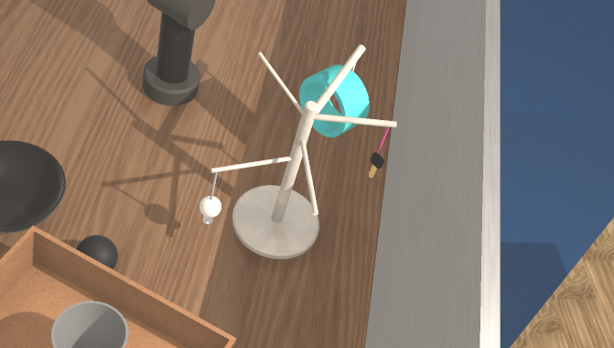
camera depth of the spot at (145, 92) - 1383 mm
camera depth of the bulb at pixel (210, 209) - 1151 mm
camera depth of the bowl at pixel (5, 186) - 1213 mm
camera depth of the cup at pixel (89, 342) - 1077 mm
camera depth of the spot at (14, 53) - 1385 mm
